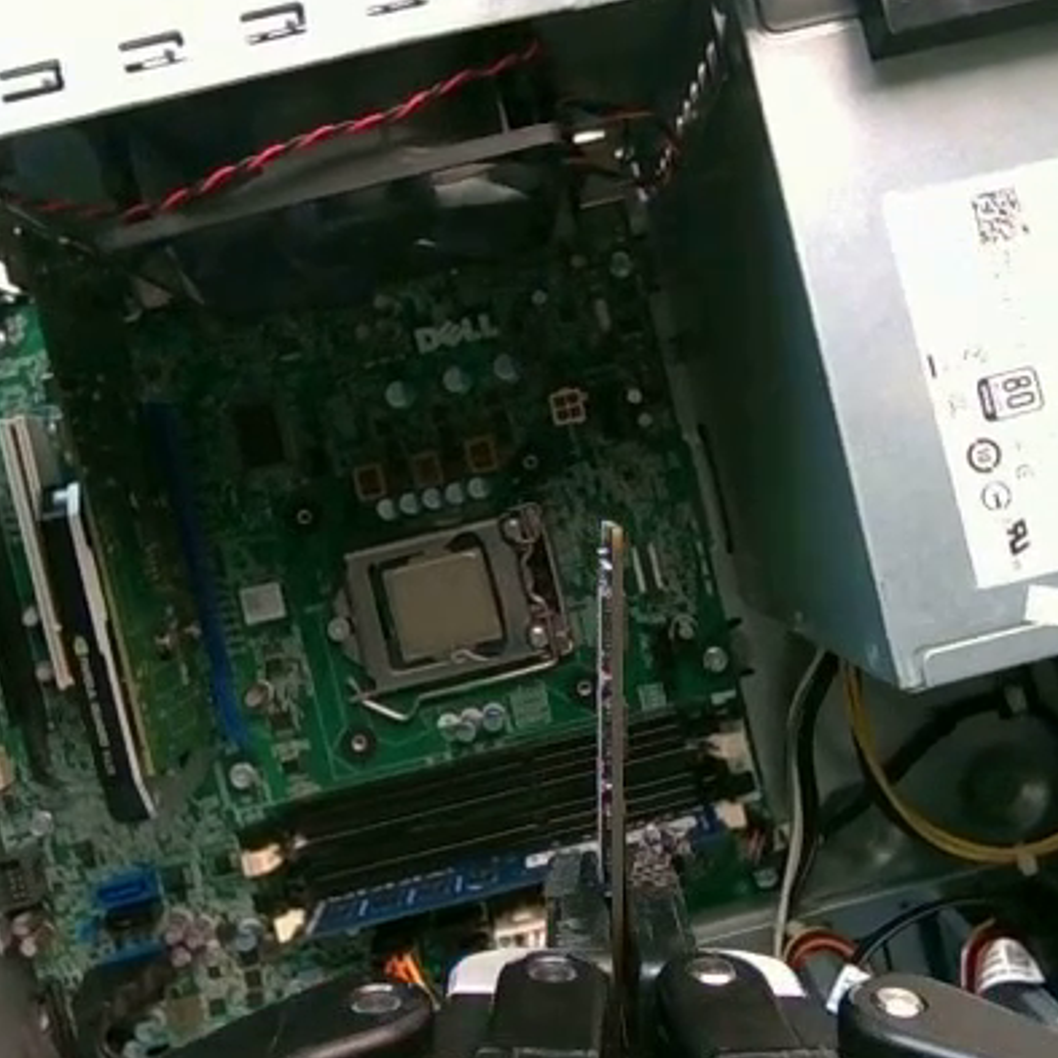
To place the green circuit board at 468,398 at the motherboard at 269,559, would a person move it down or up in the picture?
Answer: down
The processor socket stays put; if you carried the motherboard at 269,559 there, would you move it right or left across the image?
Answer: right
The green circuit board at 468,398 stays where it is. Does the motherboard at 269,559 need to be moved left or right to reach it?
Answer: right
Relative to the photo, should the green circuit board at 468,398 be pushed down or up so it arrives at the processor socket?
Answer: down
